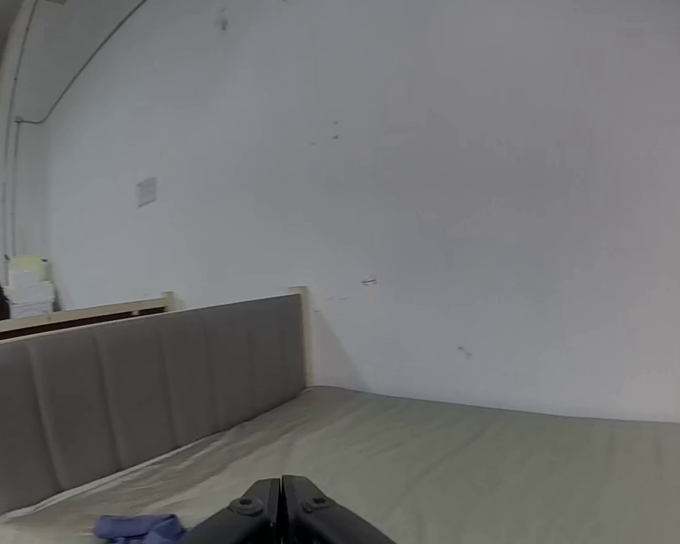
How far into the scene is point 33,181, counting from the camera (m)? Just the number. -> 3.08
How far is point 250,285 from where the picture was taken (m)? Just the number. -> 1.50
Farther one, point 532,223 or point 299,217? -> point 299,217
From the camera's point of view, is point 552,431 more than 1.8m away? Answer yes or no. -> No
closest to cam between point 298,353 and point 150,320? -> point 150,320
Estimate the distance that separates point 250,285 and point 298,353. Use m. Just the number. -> 0.42
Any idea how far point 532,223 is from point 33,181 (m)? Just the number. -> 4.77
